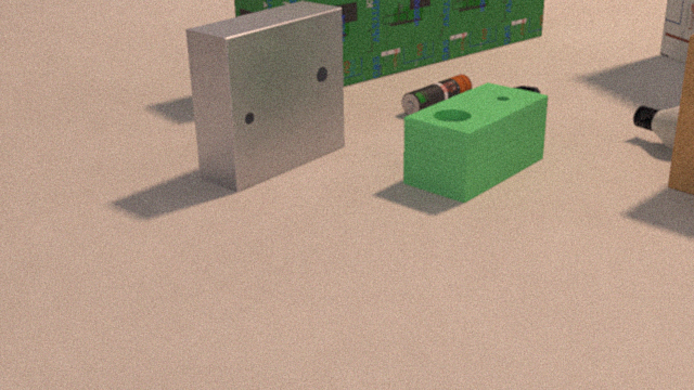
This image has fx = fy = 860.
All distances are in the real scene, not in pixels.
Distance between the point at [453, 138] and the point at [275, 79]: 89 millimetres
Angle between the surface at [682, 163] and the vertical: 0°
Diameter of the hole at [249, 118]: 6 millimetres
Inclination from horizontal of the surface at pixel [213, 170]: 90°
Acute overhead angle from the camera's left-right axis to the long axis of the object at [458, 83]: 46°
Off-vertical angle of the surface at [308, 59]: 0°
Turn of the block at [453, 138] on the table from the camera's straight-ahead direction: 42°
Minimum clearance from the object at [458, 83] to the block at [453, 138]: 51 millimetres
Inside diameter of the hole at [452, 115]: 18 millimetres
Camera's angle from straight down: 66°
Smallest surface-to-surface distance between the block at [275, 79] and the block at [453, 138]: 54 millimetres
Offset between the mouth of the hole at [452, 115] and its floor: 5 millimetres
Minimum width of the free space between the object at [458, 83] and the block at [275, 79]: 59 millimetres
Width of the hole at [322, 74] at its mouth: 8 millimetres
